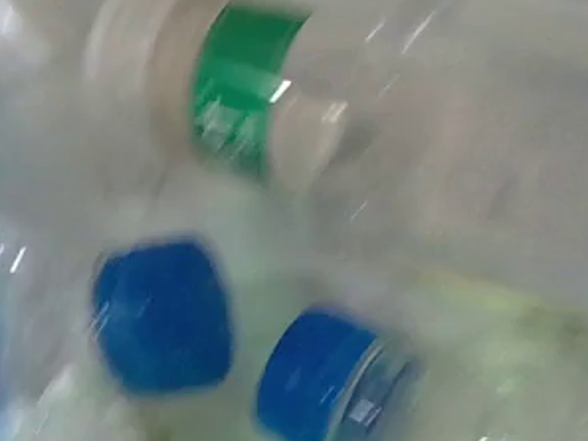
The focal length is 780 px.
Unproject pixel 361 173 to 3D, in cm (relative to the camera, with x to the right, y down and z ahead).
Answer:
(1.2, -0.9, 14.3)

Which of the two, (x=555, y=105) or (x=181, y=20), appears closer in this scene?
(x=555, y=105)

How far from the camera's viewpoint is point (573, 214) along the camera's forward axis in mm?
120

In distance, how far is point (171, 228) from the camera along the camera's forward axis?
0.648 feet

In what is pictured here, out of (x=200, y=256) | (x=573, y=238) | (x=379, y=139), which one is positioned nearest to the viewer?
(x=573, y=238)

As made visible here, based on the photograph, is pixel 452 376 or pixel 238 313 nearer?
pixel 452 376

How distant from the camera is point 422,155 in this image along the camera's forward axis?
135 mm

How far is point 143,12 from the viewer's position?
0.169 m

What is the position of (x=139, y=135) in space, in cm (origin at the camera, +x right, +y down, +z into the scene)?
(-3.5, -1.9, 17.9)

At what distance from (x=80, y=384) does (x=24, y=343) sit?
19 millimetres

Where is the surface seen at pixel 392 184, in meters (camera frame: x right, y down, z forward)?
(0.018, -0.006, 0.138)

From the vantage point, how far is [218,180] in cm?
19.7

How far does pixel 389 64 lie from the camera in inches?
5.64

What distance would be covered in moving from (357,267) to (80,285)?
71 millimetres

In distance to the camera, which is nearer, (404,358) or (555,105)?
(555,105)

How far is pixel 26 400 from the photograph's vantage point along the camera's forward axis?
7.71 inches

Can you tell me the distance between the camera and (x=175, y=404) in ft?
0.613

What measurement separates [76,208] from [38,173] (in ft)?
0.050

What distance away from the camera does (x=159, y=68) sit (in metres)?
0.164

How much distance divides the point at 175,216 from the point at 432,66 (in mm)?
85

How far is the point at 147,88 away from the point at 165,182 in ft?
0.129

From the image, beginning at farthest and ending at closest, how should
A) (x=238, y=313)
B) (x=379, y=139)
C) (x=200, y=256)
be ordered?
1. (x=238, y=313)
2. (x=200, y=256)
3. (x=379, y=139)

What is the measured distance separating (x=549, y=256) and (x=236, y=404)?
9.0cm
